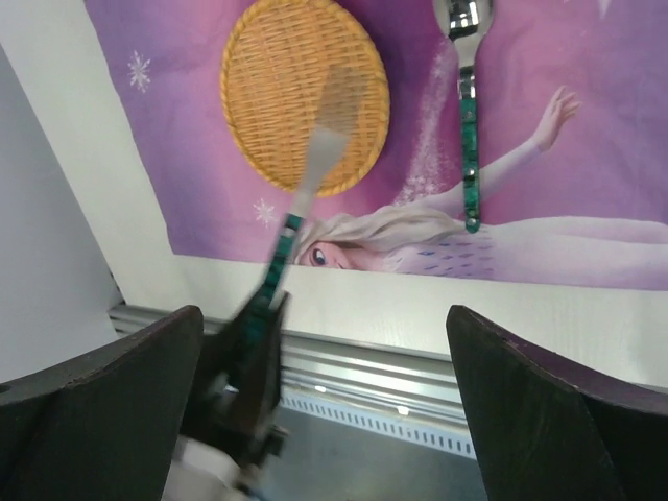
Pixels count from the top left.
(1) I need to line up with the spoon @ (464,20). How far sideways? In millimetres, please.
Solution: 98 mm right
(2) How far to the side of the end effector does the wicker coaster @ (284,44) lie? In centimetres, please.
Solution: 4 cm left
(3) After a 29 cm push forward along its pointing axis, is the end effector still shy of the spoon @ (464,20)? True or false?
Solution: false
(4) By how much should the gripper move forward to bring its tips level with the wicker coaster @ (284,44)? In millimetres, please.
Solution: 295 mm
